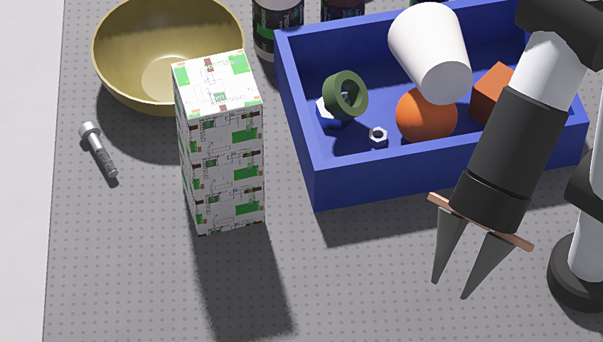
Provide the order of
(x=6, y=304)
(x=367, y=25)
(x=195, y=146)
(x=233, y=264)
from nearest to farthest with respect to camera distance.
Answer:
(x=195, y=146) → (x=233, y=264) → (x=367, y=25) → (x=6, y=304)

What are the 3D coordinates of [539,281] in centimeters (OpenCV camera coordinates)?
(24.7, 11.4, 152.5)

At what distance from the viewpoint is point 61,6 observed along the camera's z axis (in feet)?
9.738

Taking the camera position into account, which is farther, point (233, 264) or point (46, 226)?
point (46, 226)

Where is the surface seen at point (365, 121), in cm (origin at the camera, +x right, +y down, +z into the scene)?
(7.2, -5.5, 164.7)

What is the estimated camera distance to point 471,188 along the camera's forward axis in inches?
43.18

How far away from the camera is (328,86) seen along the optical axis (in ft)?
5.214

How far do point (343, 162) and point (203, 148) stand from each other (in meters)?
0.164

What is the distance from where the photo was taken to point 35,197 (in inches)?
105.64

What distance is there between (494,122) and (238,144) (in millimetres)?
408

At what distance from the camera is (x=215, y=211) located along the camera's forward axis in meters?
1.525

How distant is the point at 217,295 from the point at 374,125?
0.912 feet

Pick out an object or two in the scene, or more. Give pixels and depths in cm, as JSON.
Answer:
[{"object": "nut", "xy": [379, 133], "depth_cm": 163.2}, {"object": "bolt", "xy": [92, 137], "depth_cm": 161.3}]

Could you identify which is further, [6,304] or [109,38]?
[6,304]

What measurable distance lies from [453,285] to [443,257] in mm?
398

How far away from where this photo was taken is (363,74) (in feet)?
5.540

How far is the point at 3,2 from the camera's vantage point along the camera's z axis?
2974 millimetres

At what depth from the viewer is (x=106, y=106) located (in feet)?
5.449
